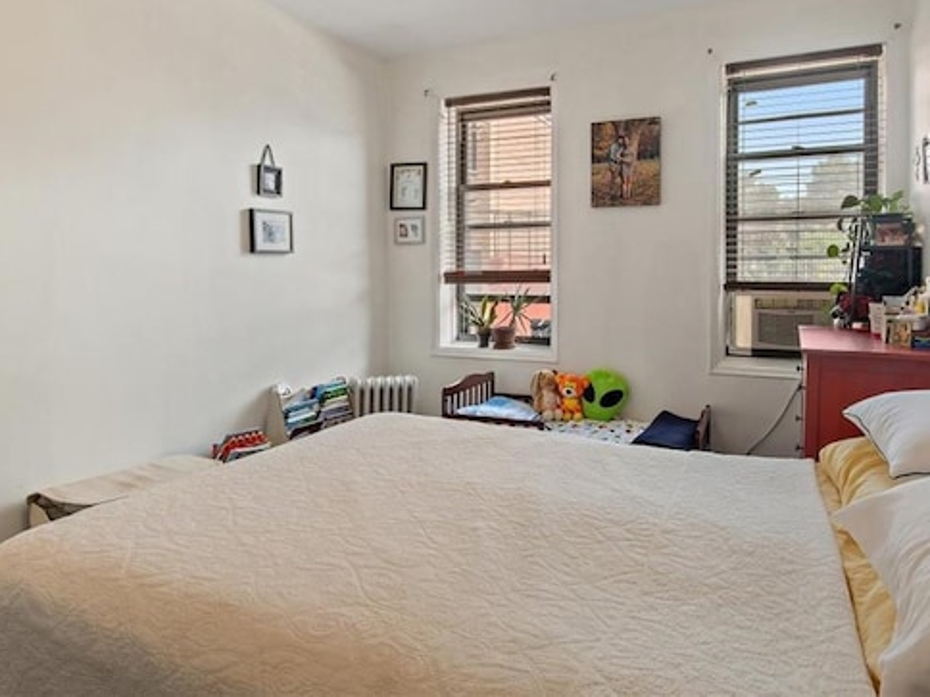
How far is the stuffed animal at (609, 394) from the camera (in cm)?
370.1
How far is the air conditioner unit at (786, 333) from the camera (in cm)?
349.6
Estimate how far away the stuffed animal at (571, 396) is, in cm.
372.9
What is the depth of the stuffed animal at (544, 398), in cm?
374.0
